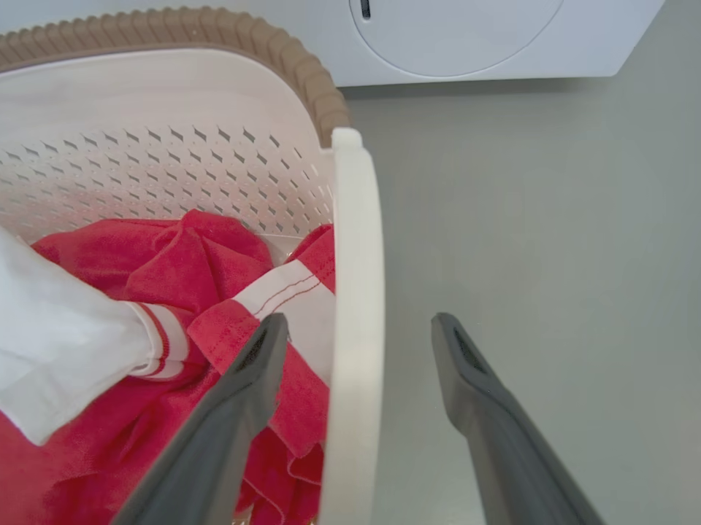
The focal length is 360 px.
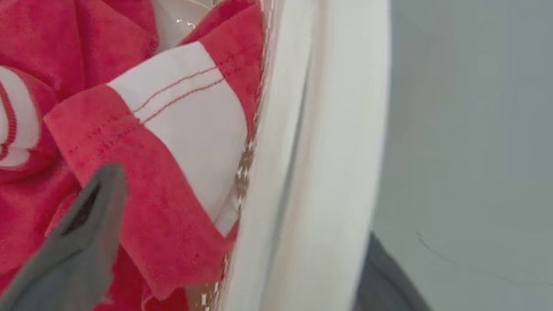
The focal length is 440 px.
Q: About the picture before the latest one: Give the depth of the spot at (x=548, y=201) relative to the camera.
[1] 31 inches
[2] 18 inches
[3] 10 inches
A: [3]
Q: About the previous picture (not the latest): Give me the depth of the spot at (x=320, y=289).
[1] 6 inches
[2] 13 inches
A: [1]
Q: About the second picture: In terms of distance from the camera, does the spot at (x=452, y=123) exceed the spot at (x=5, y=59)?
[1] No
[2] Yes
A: [2]
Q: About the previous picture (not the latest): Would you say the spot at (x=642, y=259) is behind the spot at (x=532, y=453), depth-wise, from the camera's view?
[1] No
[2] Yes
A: [2]
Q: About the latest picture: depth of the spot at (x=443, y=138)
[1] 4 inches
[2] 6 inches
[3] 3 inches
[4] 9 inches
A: [4]
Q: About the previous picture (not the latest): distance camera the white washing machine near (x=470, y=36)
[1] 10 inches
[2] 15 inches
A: [1]
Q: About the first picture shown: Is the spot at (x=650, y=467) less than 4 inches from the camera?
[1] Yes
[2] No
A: [2]
